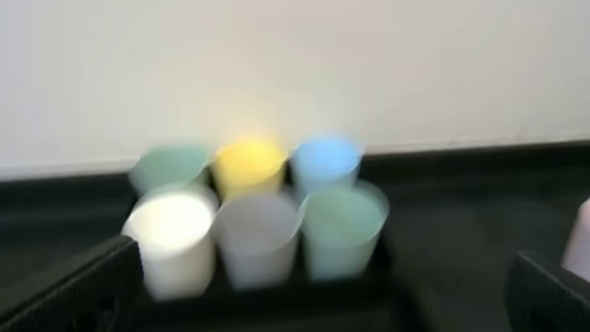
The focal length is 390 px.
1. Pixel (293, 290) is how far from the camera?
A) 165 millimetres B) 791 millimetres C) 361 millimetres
C
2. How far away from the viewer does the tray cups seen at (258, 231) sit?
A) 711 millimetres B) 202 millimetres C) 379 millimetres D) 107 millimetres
C
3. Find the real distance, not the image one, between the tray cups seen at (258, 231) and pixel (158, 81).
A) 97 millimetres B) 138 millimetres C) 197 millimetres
C
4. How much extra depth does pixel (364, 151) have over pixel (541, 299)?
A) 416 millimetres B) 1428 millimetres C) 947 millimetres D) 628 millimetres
A
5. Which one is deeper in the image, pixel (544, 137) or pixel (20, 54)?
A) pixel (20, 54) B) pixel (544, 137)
B
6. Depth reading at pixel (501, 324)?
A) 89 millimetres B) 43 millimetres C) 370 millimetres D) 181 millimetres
C
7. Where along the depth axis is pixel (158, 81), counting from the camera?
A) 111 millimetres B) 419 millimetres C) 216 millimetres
B
